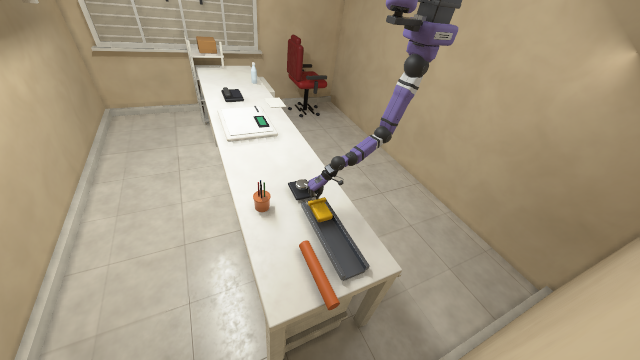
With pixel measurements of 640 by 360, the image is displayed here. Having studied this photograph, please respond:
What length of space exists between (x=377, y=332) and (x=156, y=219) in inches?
78.72

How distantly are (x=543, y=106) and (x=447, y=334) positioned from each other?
179.9 centimetres

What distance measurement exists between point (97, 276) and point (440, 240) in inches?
109.98

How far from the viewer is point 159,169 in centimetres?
261.7

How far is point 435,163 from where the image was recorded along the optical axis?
276.4cm

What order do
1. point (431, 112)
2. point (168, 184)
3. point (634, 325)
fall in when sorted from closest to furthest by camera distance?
point (634, 325), point (168, 184), point (431, 112)

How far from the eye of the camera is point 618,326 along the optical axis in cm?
25.5

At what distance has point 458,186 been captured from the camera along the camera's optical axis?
255.9 centimetres

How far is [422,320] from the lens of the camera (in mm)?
1758

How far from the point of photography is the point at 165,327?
1.529 metres

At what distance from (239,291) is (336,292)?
0.991 meters

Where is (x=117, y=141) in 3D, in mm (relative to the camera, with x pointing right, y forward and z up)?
(-2399, 2894, 456)

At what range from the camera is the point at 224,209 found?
2310 mm

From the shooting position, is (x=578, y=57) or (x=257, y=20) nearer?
(x=578, y=57)

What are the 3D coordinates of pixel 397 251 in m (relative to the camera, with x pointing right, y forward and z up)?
(0.695, 2.191, -0.641)

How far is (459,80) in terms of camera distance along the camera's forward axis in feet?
7.674

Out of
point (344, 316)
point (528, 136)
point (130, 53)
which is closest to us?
point (344, 316)

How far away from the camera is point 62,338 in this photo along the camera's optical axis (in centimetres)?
142.4

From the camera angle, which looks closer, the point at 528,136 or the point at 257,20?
the point at 528,136

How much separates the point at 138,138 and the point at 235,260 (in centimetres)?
220.2

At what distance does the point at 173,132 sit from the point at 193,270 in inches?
83.06

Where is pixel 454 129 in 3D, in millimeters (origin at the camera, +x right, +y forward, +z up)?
(1365, 2479, 513)

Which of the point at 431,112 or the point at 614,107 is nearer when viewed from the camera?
the point at 614,107
